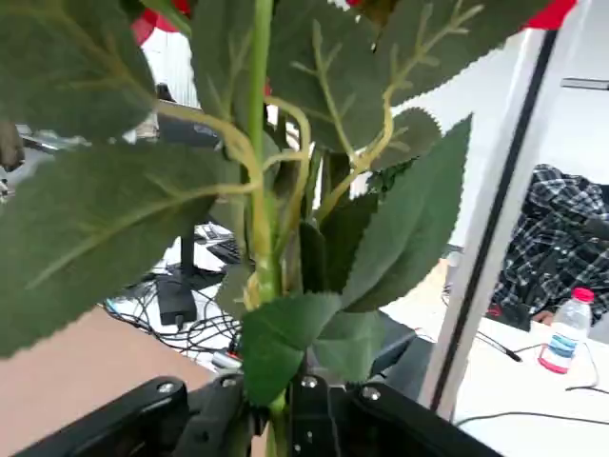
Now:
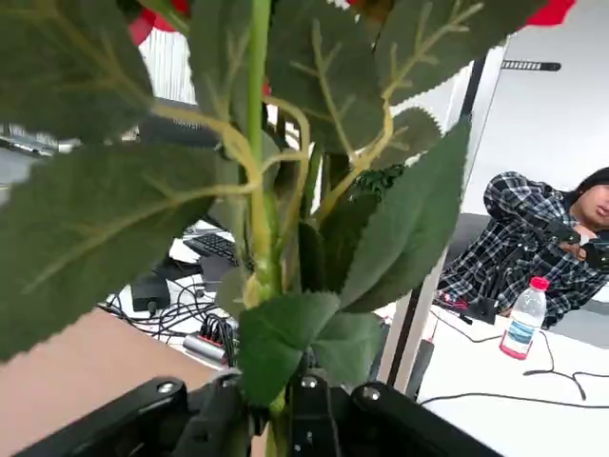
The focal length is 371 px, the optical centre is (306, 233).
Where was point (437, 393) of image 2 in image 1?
[475, 412]
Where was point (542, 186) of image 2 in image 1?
[578, 178]
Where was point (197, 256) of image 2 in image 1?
[221, 264]
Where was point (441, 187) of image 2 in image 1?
moved
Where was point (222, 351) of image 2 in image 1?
hidden
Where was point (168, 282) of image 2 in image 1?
[194, 293]
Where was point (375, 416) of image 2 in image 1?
on the gripper
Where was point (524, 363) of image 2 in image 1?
[566, 377]
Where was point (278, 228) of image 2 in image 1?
moved
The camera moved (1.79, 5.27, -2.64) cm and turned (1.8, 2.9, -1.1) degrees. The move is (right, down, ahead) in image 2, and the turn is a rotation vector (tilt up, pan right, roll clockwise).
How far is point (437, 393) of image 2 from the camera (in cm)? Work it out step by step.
Match in image 1: (475, 412)
Lens distortion: small
Without the rotation = (475, 412) rotated by (-1.8, -2.9, 1.1) degrees = (452, 426)
Disparity in y = 426 − 393 = 33 px
Pixels from centre = 426 − 233 = 193 px
Depth = (focal length × move down − pixels from centre × move ahead) ÷ disparity = (371 × 5.27 − 193 × (-2.64)) ÷ 33 = (1955.17 − (-509.52)) ÷ 33 = 2464.69 ÷ 33 = 74.7 cm
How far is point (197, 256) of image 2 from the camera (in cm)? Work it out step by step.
Match in image 1: (221, 264)
Lens distortion: small
Without the rotation = (221, 264) rotated by (-1.8, -2.9, 1.1) degrees = (200, 274)
Disparity in y = 274 − 256 = 18 px
Pixels from centre = 274 − 233 = 41 px
Depth = (focal length × move down − pixels from centre × move ahead) ÷ disparity = (371 × 5.27 − 41 × (-2.64)) ÷ 18 = (1955.17 − (-108.24)) ÷ 18 = 2063.41 ÷ 18 = 114.6 cm
